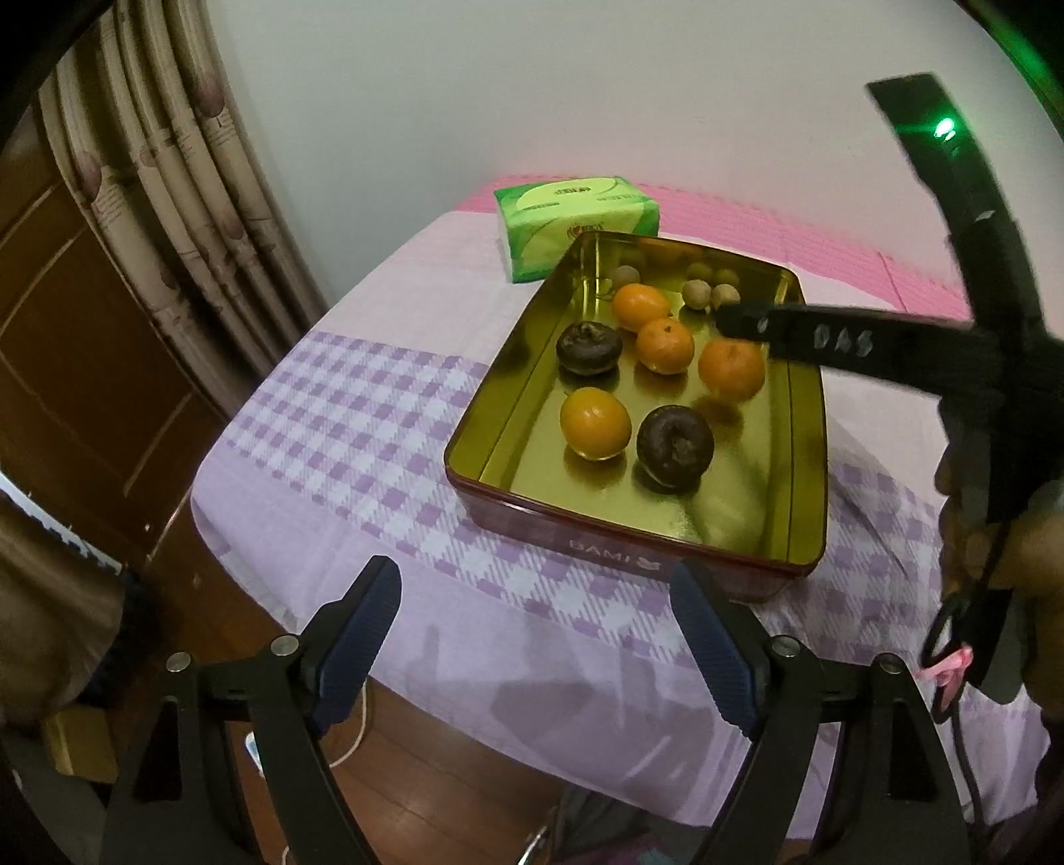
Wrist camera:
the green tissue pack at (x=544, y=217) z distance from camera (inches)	12
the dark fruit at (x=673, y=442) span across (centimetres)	4
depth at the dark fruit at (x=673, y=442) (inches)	8
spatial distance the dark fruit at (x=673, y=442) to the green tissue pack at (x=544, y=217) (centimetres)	22
